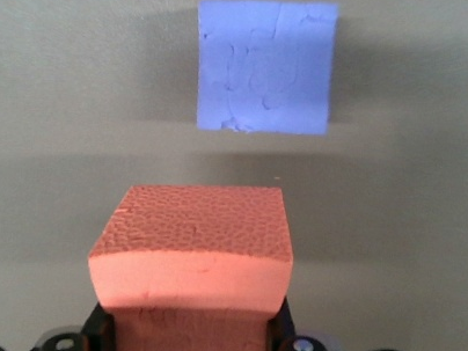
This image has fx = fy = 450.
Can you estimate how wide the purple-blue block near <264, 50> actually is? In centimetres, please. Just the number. 6.0
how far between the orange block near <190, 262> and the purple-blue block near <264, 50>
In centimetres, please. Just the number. 10.7
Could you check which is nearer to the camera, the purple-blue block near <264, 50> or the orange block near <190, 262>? orange block
